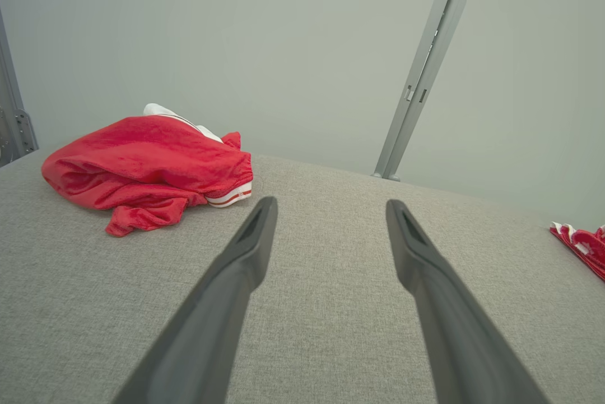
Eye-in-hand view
Give the true size of the red garment near (145, 167) along its longest axis. Tell me briefly.
Answer: Looks like 20.0 cm.
What's the z-distance of the grey cushion near (75, 292) from the camera? Tell me briefly.
Answer: Approximately 19.4 cm.
The red garment near (145, 167) from the grey cushion near (75, 292), distance? Tell me briefly.
Answer: roughly 11.8 cm
How much distance separates the camera from the red garment near (145, 167)? Tell me briefly.
Answer: Depth: 25.8 cm.
